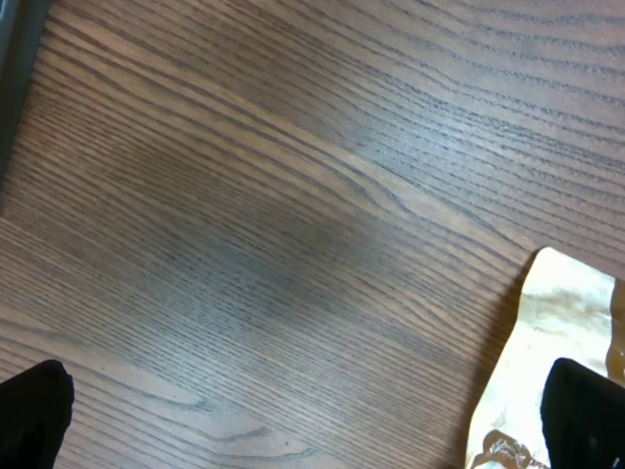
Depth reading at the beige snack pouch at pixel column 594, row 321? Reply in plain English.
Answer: Roughly 223 millimeters.
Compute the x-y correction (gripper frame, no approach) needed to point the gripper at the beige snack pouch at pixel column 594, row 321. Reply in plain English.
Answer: You'd move 161 millimeters right and 67 millimeters down.
